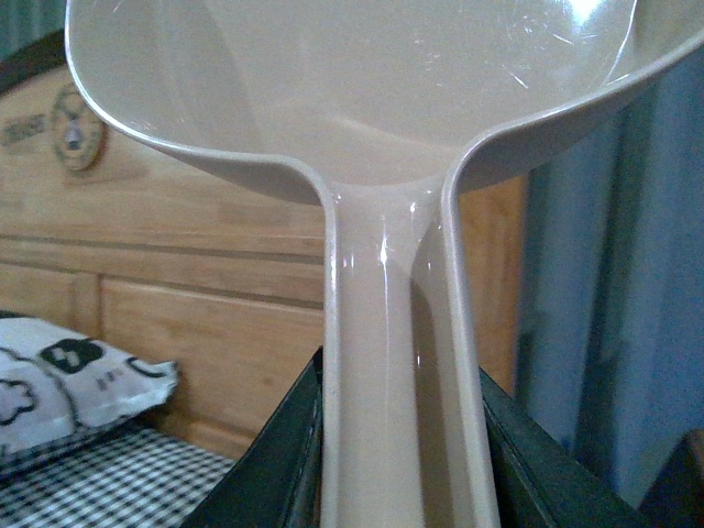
Operator: Which one is deeper in the image, the dustpan @ (x=363, y=88) or the spot at (x=400, y=355)?
Robot: The dustpan @ (x=363, y=88).
Operator: How do the spot at (x=502, y=481) and the spot at (x=365, y=165) compare, which is closer to the camera?
Robot: The spot at (x=502, y=481).
Operator: Please tell me whether the spot at (x=193, y=231) or the spot at (x=564, y=67) is farther from the camera.
Robot: The spot at (x=193, y=231).
Operator: Tell me how far into the scene the spot at (x=350, y=408) sits, measured from the camera. Use metres. A rough figure will do.
Robot: 0.08 metres.
Operator: Estimate the distance that separates the spot at (x=564, y=67) and the dustpan @ (x=363, y=88). Use metres. A rough figure will do.
Robot: 0.08 metres.
Operator: 0.06 metres — is the spot at (x=392, y=284) closer than that to the camera? (yes/no)
Robot: No.
Operator: The spot at (x=193, y=231) from the spot at (x=392, y=284), distance, in metres? A rough figure will do.
Robot: 0.62 metres.
